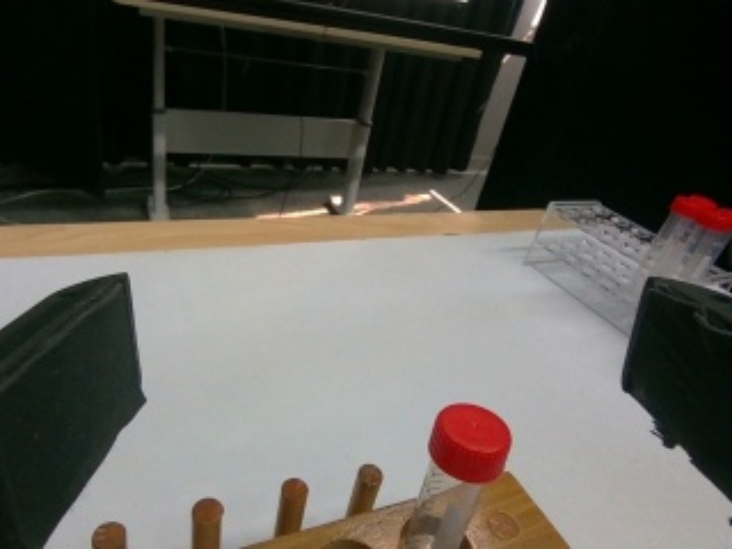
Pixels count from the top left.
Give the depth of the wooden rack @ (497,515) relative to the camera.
0.17 metres, roughly.
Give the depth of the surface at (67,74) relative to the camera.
1.39 metres, roughly.
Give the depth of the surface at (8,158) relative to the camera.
1.66 metres, roughly.
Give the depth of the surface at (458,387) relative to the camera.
0.36 metres, roughly.
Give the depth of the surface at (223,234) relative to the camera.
0.51 metres, roughly.
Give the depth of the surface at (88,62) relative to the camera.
1.34 metres, roughly.
